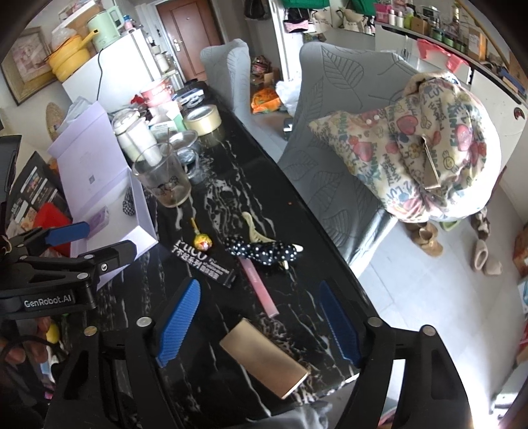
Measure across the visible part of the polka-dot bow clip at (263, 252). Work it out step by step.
Actual span ≈ 9.5 cm
Edges: (226, 248), (298, 256)
Span in pixels = sqrt((298 - 226)^2 + (256 - 248)^2) = 72 px
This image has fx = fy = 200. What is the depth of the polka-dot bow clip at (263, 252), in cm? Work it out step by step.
Depth = focal length * actual span / span in pixels = 200 * 9.5 / 72 = 26.4 cm
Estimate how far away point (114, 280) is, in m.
0.32
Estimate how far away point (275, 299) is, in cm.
26.1
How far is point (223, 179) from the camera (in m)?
0.40
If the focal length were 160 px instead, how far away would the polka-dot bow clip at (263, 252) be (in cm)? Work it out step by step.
Depth = focal length * actual span / span in pixels = 160 * 9.5 / 72 = 21.1 cm
